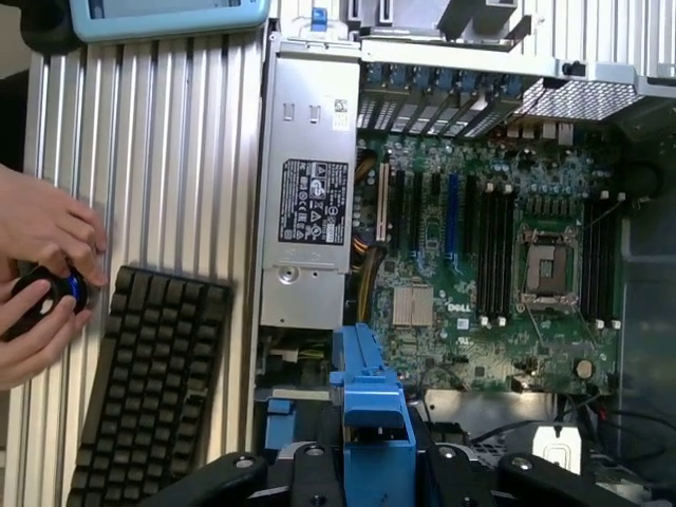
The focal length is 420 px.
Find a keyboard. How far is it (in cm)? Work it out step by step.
Pixel: (154, 385)
Opposite edges: (96, 384), (204, 409)
Apparent size = sqrt((204 - 96)^2 + (409 - 384)^2) = 111 px
Actual size: about 11.9 cm
Distance from the camera = focal length * actual size / apparent size = 420 * 11.9 / 111 = 45.0 cm
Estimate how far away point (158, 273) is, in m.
0.464
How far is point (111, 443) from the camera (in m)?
0.440
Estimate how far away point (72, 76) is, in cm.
48.2
